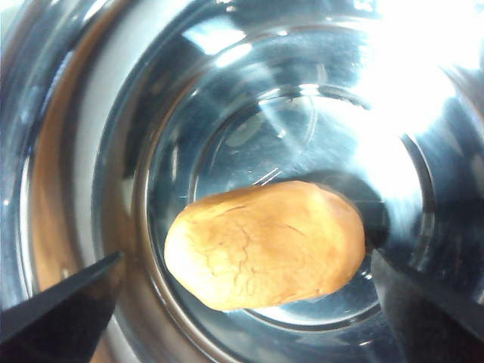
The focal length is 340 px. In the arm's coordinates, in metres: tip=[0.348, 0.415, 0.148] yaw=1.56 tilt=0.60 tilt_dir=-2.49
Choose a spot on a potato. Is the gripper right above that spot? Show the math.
Potato: pixel (265, 242)
Where the gripper would land: (257, 259)
Offset right in the picture ≈ 0.003 m
Offset up in the picture ≈ 0.006 m
Picture right, in the arm's axes = (cos(yaw), sin(yaw)) = (cos(1.56), sin(1.56)) = (0.011, 1.000)
Picture up, in the arm's axes = (-sin(yaw), cos(yaw)) = (-1.000, 0.011)
Move = offset right × picture right + offset up × picture up = 0.003 × (0.011, 1.000) + 0.006 × (-1.000, 0.011) = (-0.006, 0.003) m
Target = tip + move = (0.348, 0.415) + (-0.006, 0.003) = (0.342, 0.418) m
Distance to move = √((-0.006)² + 0.003²) = 0.007 m
Lined up (within 0.02 m)? 0.007 < 0.02, so yes
